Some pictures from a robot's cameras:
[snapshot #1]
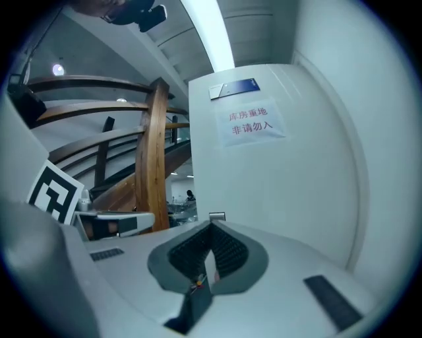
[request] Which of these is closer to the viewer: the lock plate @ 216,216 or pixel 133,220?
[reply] That's pixel 133,220.
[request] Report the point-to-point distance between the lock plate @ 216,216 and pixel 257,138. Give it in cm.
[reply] It comes to 37.8 cm.
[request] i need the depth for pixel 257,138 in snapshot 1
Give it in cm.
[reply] The depth is 39.9 cm.
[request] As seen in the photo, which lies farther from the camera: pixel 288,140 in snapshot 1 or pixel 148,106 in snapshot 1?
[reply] Pixel 148,106 in snapshot 1 sits farther back.
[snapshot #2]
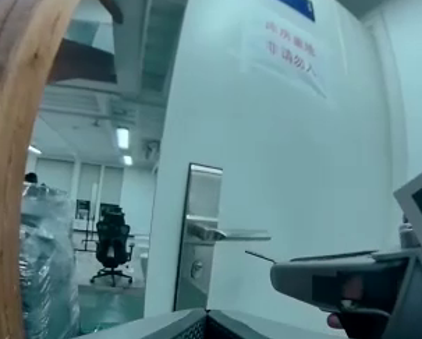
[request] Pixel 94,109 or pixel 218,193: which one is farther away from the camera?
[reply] Probably pixel 94,109.
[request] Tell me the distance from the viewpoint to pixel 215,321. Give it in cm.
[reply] Roughly 8.3 cm from the viewpoint.
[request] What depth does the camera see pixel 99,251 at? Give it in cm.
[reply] I'd say 261.3 cm.
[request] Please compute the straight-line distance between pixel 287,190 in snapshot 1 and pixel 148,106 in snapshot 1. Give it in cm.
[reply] Close to 102.4 cm.
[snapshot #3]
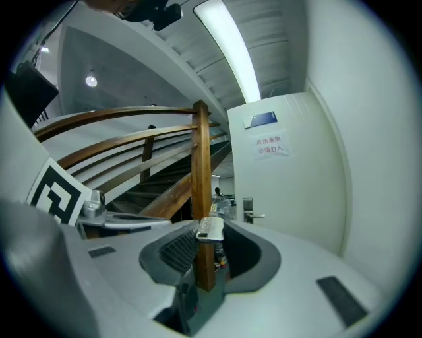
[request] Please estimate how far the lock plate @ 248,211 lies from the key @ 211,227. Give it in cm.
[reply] Approximately 70.0 cm.
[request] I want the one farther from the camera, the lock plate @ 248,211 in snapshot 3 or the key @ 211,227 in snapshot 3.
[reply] I'd go with the lock plate.
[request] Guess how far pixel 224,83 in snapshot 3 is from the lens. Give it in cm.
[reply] Roughly 108.3 cm from the viewpoint.
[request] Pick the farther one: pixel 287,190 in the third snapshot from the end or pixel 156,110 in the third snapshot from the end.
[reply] That's pixel 156,110 in the third snapshot from the end.
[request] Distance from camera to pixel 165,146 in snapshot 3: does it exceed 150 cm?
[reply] yep
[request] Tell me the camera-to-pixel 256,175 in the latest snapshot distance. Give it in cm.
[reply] That's 70.9 cm.
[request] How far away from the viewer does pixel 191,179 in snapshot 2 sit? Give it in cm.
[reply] Approximately 38.9 cm.
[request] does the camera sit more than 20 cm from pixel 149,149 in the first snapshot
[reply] yep
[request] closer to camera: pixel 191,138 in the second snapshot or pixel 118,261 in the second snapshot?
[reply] Pretty sure it's pixel 191,138 in the second snapshot.
